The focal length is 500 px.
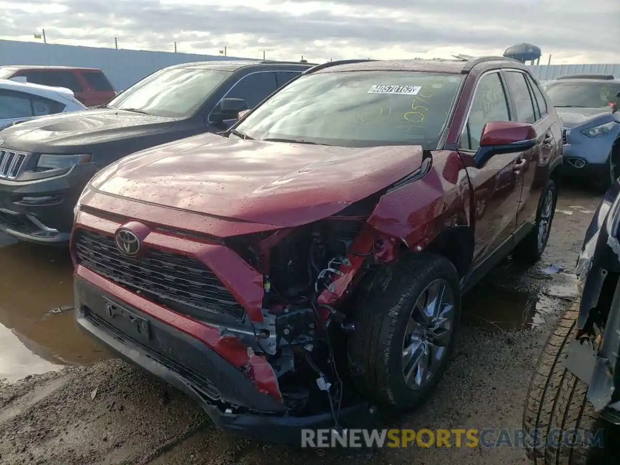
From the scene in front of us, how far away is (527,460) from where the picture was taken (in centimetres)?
236

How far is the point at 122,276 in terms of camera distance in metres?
2.39

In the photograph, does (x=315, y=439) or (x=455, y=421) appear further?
(x=455, y=421)

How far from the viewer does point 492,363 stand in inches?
124

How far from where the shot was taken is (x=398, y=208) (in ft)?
7.13

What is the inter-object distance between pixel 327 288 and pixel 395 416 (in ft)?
3.08

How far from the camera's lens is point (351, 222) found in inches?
85.7

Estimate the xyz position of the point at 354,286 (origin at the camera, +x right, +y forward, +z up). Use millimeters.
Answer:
(202, 2248, -246)

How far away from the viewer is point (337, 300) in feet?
6.82

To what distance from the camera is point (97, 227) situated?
234cm

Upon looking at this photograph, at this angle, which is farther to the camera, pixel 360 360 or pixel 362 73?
pixel 362 73

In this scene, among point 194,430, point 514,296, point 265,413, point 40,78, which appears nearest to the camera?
point 265,413

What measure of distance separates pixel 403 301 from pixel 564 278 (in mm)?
2988

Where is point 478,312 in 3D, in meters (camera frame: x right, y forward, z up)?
(1.31, 3.85, -0.62)

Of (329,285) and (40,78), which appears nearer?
(329,285)

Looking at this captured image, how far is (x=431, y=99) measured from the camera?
10.2ft

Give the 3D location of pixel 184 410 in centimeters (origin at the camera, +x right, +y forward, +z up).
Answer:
(-66, 263, -94)

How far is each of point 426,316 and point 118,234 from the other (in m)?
1.52

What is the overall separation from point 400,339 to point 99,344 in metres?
1.49

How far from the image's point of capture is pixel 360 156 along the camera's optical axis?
2553 mm

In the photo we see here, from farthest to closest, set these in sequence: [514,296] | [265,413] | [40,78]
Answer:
[40,78], [514,296], [265,413]

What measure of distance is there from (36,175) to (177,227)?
2.60 meters

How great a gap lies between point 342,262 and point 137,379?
1.55 m
